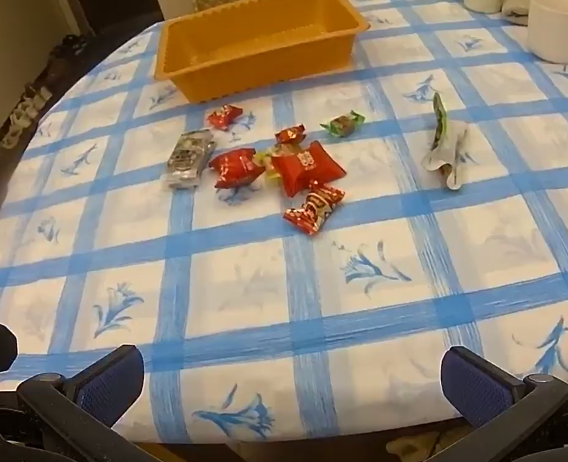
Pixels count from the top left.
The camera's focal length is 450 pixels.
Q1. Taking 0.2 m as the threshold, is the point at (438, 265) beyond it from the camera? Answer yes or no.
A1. yes

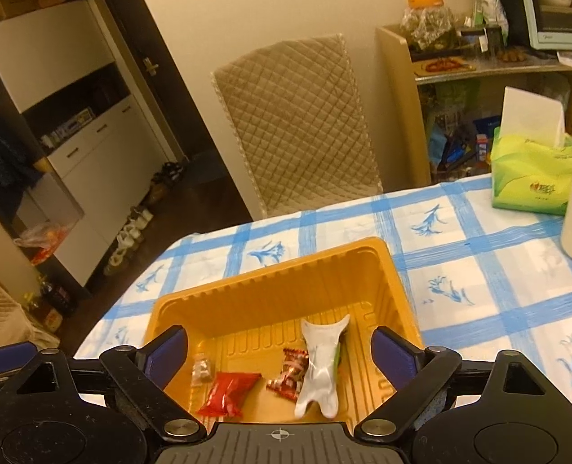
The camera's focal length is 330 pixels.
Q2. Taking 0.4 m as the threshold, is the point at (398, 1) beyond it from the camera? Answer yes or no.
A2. yes

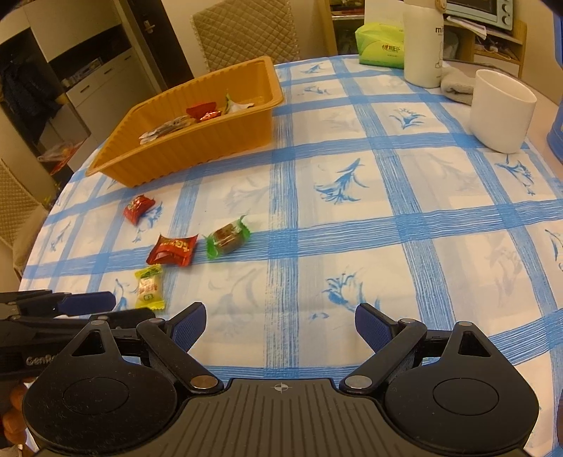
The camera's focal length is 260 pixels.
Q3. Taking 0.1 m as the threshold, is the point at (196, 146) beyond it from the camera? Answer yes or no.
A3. yes

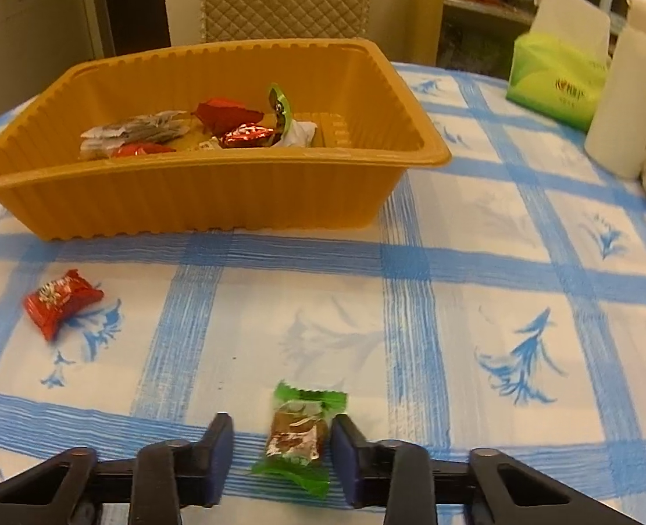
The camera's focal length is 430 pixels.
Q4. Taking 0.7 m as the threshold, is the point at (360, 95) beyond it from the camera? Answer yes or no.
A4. no

